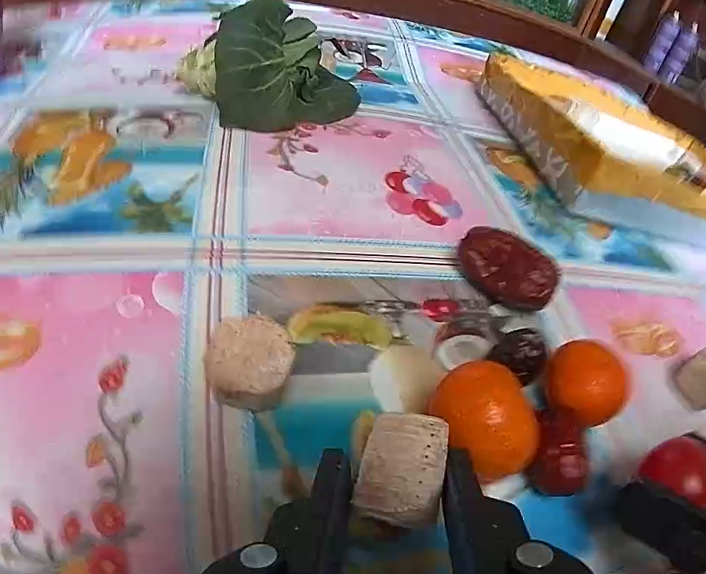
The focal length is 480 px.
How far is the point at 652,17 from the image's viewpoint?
3.745ft

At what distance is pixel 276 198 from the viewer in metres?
0.216

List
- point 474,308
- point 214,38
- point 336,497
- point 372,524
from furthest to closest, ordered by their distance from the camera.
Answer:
1. point 214,38
2. point 474,308
3. point 372,524
4. point 336,497

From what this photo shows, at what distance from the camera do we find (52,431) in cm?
11.9

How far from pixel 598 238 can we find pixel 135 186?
25.5cm

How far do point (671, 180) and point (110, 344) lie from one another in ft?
0.990

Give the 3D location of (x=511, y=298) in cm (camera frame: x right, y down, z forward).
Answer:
(6.3, 0.4, 18.6)

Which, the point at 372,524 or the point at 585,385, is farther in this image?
the point at 585,385

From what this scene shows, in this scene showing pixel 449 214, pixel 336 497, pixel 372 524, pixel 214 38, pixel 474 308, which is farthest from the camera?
pixel 214 38

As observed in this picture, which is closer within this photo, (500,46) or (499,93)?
(499,93)

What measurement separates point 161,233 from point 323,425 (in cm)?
10.3

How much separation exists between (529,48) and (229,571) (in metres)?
1.413

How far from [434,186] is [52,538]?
23.3 cm

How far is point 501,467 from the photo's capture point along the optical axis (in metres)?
0.121

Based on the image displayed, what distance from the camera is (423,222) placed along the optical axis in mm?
226

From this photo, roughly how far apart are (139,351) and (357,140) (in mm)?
179

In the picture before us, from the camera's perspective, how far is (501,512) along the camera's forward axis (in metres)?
0.085

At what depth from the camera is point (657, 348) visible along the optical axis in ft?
0.672

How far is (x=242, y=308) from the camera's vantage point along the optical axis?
16.6 cm

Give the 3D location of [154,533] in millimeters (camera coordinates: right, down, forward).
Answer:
(-54, 63, 107)

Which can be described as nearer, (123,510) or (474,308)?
(123,510)

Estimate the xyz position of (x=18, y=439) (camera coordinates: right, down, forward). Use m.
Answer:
(-0.102, 0.042, 0.114)

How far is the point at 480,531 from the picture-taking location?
0.261 ft
